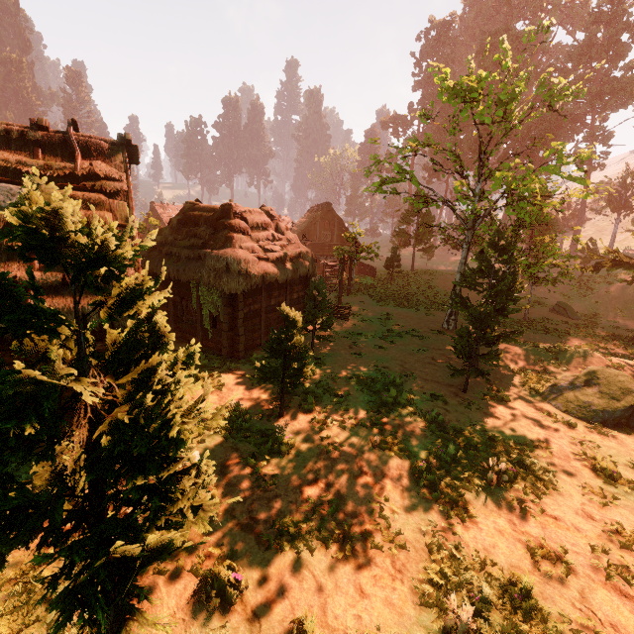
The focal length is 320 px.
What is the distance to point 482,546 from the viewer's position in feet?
21.1

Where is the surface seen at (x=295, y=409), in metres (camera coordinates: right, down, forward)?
(-0.72, 3.13, 10.70)

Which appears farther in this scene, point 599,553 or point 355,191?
point 355,191

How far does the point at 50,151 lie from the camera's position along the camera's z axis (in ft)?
29.7

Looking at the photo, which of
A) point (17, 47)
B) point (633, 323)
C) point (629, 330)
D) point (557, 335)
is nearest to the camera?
point (557, 335)

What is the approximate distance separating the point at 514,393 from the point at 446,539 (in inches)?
326

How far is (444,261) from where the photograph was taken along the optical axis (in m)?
51.5

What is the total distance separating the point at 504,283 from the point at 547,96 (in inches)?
363

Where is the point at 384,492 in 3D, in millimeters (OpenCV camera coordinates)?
(1635, 4236, 7637)

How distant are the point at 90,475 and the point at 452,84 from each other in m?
16.1

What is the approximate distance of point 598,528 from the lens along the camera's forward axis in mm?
6945

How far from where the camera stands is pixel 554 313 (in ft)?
77.5

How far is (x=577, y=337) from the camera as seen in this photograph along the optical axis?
1920 cm

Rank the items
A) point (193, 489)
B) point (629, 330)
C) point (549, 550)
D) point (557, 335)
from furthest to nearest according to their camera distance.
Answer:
point (629, 330) > point (557, 335) > point (549, 550) > point (193, 489)

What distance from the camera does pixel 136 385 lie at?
378cm

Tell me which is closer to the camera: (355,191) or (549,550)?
(549,550)

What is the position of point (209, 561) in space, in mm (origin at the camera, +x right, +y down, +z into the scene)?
(-1984, 4508, 5852)

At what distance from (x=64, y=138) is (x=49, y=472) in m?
9.48

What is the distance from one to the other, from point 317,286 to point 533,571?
36.0 ft

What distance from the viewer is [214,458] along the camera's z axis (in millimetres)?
8320

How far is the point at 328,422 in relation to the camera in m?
10.2

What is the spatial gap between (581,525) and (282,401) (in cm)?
781

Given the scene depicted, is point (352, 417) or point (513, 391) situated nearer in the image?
point (352, 417)
